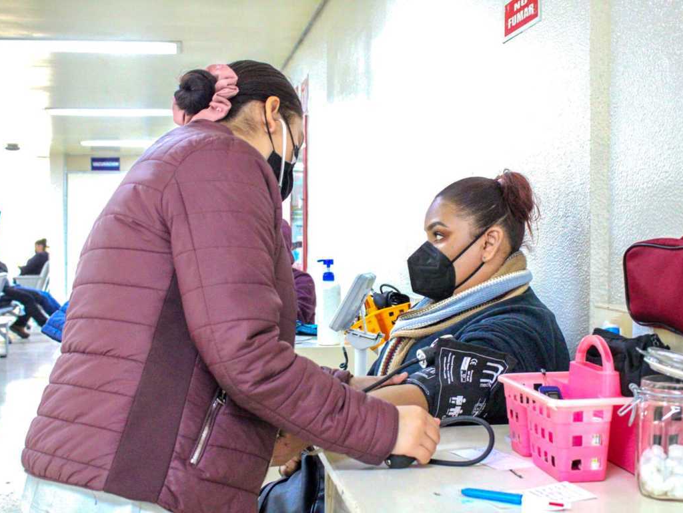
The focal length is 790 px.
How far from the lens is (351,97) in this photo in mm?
4285

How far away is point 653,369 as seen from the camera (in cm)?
116

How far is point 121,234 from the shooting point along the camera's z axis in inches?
46.6

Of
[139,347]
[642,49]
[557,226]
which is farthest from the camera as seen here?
[557,226]

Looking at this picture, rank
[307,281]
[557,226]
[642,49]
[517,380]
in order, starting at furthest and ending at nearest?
[307,281] → [557,226] → [642,49] → [517,380]

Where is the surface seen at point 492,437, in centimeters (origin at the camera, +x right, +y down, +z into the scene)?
(25, 30, 132)

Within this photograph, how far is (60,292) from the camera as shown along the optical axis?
14.8 meters

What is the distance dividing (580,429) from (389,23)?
2679 millimetres

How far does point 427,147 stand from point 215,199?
1956mm

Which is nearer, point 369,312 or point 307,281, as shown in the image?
point 369,312

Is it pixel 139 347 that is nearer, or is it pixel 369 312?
pixel 139 347

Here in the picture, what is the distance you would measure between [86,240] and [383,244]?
2.43 metres

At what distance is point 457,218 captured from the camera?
6.30 ft

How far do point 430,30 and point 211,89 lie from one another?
175cm

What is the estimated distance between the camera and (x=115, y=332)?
1.15 m

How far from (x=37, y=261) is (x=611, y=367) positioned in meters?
11.8

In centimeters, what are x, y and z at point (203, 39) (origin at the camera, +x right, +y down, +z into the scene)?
(-107, -168, 611)

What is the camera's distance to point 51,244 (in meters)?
14.6

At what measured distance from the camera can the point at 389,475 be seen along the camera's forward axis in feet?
3.96

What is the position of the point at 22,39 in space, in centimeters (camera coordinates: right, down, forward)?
(-240, -163, 593)

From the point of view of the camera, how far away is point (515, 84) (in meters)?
2.22

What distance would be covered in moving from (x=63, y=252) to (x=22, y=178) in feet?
10.6

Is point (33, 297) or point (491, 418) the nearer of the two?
point (491, 418)
